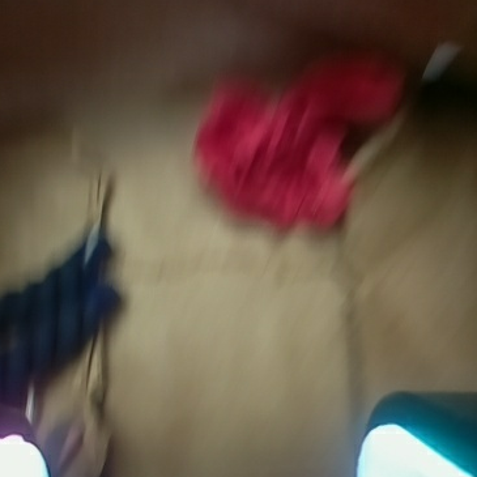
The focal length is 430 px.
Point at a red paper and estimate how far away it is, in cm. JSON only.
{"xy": [293, 152], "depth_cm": 15.7}
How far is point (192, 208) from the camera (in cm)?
18.2
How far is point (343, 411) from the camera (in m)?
0.173
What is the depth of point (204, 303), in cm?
17.8
